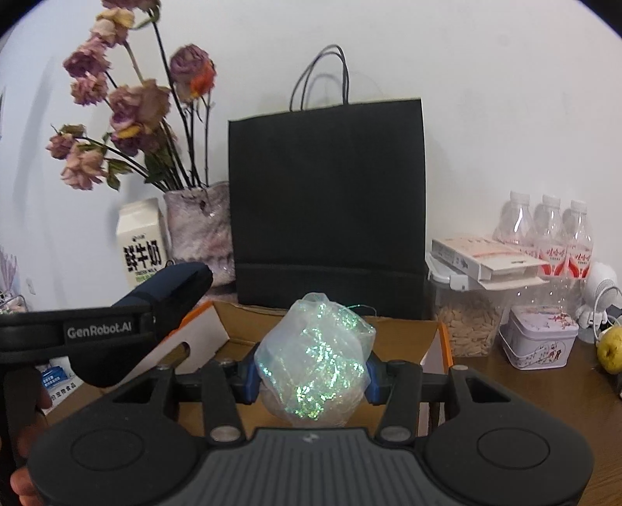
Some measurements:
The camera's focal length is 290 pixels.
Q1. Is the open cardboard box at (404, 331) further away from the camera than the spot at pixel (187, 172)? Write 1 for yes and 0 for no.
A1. 0

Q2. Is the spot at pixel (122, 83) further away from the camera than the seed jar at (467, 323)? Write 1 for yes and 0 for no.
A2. 1

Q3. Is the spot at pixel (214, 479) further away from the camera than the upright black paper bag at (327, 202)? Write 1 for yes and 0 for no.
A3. 0

